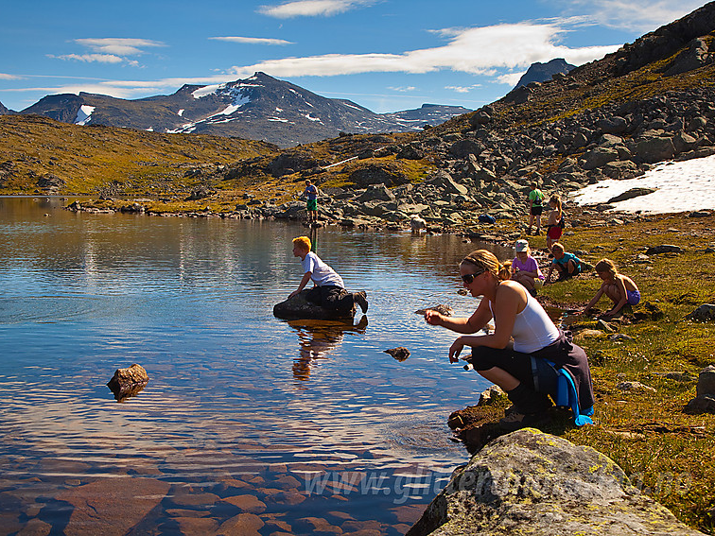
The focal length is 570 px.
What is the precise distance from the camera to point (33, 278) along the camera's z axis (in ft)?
101

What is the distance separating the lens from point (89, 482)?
9.10 m

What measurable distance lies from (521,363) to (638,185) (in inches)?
2697

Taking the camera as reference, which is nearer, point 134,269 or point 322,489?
point 322,489

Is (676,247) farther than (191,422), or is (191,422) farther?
(676,247)

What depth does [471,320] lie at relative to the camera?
9986mm

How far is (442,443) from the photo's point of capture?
10.7 m

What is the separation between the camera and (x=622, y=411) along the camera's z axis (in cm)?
994

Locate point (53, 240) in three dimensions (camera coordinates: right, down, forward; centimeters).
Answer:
(-2849, -257, 5289)

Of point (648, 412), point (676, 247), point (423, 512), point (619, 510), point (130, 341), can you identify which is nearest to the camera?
point (619, 510)

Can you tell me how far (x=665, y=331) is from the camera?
621 inches

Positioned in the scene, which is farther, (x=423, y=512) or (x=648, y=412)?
(x=648, y=412)

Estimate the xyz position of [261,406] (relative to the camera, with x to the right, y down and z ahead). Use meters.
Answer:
(-2.14, 3.08, 12.62)

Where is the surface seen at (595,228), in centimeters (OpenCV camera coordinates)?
(2171, -362, 5197)

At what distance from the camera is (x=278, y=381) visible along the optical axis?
47.3ft

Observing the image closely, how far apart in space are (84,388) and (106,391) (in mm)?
737

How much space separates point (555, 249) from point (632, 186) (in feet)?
163

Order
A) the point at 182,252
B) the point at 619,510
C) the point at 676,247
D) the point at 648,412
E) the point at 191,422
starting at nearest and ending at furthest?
the point at 619,510 → the point at 648,412 → the point at 191,422 → the point at 676,247 → the point at 182,252

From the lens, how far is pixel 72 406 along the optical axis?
41.0ft

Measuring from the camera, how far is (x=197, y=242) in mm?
54154

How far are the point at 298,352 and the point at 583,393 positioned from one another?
9.89m

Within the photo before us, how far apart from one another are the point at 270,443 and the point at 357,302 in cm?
1371

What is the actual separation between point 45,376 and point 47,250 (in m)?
34.8
